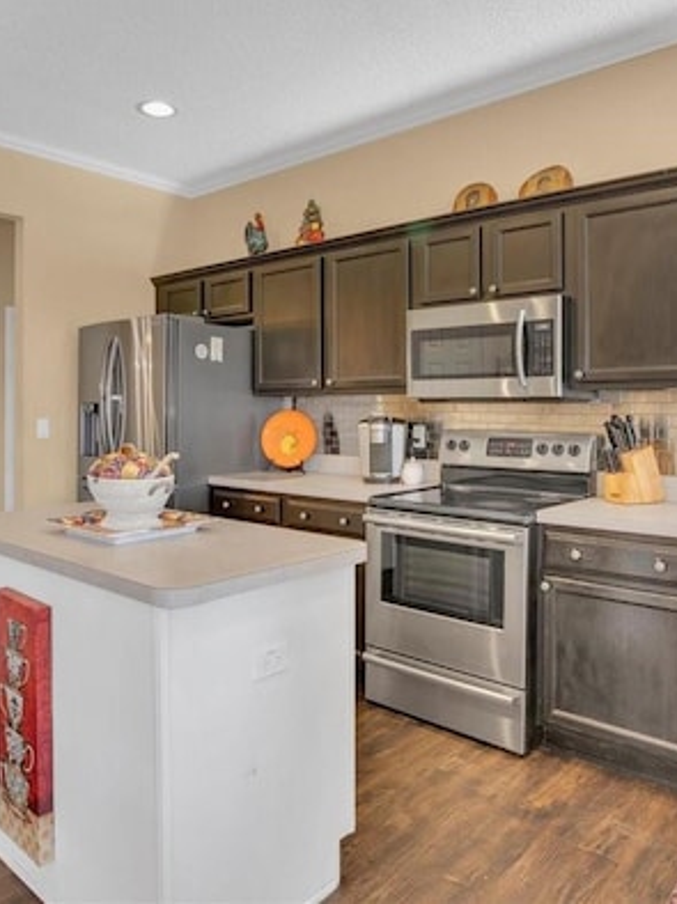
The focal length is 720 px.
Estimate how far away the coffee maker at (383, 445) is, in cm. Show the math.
Edges: (383, 416), (383, 483)
Actual span ≈ 34.3 cm
Span in the image = 483 - 416 = 67 px
Depth = focal length × actual span / span in the image = 720 × 34.3 / 67 = 368.6 cm
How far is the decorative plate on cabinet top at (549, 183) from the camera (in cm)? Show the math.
Edges: (518, 192), (573, 178)
Actual span ≈ 25.8 cm
Span in the image = √((573 - 518)² + (192 - 178)²) = 57 px
Depth = focal length × actual span / span in the image = 720 × 25.8 / 57 = 325.9 cm
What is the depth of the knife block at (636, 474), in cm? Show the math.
Edges: (600, 477), (663, 477)
Actual span ≈ 24.9 cm
Span in the image = 663 - 600 = 63 px
Depth = focal length × actual span / span in the image = 720 × 24.9 / 63 = 284.6 cm
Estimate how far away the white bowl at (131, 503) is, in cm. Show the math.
Edges: (87, 484), (174, 484)
Actual span ≈ 23.6 cm
Span in the image = 174 - 87 = 87 px
Depth = focal length × actual span / span in the image = 720 × 23.6 / 87 = 195.3 cm
